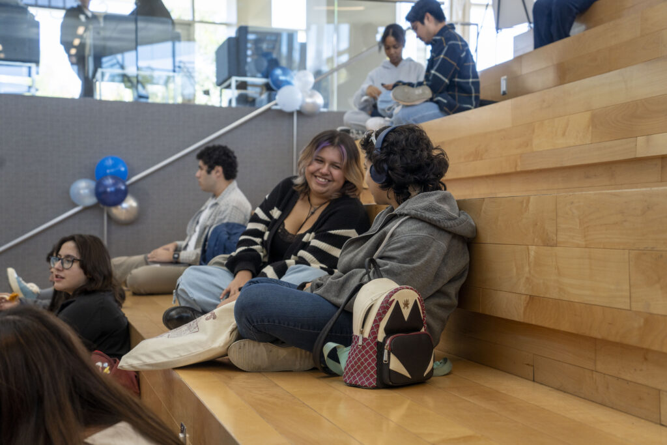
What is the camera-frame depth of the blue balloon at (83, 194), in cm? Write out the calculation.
Edges: (83, 178), (83, 207)
True span across the line of sight ≈ 20.3 cm
Apparent span = 207 - 178 = 29 px
Focal length ≈ 650 px
Depth = focal length × true span / apparent span = 650 × 20.3 / 29 = 455.0 cm
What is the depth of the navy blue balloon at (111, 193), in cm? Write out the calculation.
Edges: (94, 191), (128, 191)
True span across the line of sight ≈ 23.7 cm
Apparent span = 128 - 94 = 34 px
Depth = focal length × true span / apparent span = 650 × 23.7 / 34 = 453.1 cm
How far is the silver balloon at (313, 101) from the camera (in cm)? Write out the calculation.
Edges: (311, 89), (311, 114)
True span across the line of sight ≈ 19.7 cm
Apparent span = 114 - 89 = 25 px
Depth = focal length × true span / apparent span = 650 × 19.7 / 25 = 512.2 cm
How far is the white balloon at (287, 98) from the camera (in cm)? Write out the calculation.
Edges: (275, 98), (303, 98)
True span across the line of sight ≈ 21.7 cm
Apparent span = 303 - 275 = 28 px
Depth = focal length × true span / apparent span = 650 × 21.7 / 28 = 503.8 cm
